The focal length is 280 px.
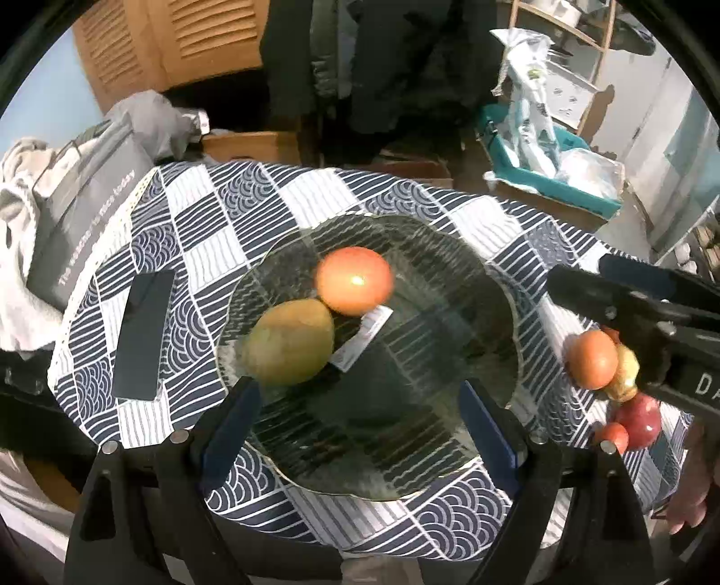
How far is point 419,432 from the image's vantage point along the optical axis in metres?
0.21

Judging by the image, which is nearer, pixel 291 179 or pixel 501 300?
pixel 501 300

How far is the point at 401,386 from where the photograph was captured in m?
0.23

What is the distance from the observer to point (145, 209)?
1.011 ft

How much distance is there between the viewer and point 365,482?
0.19 metres

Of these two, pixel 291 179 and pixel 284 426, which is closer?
pixel 284 426

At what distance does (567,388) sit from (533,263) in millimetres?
147

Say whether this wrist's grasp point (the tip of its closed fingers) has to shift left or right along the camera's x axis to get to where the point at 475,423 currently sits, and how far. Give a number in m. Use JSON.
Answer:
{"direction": "right", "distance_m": 0.044}

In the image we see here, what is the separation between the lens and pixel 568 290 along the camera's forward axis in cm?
8.7

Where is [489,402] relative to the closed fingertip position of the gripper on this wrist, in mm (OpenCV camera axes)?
(48, 1, -42)

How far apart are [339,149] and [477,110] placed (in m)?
0.39

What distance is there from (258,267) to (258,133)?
1.930 ft

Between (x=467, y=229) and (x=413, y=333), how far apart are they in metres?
0.14

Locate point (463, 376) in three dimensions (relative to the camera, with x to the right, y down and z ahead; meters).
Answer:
(0.094, 0.066, 0.229)

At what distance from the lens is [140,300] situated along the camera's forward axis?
0.26m

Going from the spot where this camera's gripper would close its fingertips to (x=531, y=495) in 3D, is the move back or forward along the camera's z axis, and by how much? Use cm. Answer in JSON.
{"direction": "back", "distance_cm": 8.5}

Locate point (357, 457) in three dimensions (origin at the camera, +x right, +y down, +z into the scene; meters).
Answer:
(-0.001, 0.128, 0.204)

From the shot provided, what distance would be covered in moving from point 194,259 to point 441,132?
59.5 centimetres

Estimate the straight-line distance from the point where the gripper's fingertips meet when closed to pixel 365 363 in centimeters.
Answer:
11.4

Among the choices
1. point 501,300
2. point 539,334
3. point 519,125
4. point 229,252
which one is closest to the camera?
point 501,300

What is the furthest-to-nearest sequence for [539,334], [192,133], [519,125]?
1. [192,133]
2. [519,125]
3. [539,334]

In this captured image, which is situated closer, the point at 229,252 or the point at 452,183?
the point at 229,252

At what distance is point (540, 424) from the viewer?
0.20 meters

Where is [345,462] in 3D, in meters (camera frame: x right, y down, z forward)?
(-0.010, 0.132, 0.202)

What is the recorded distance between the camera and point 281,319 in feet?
0.66

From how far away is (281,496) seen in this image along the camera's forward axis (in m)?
0.18

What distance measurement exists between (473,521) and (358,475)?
11.0 centimetres
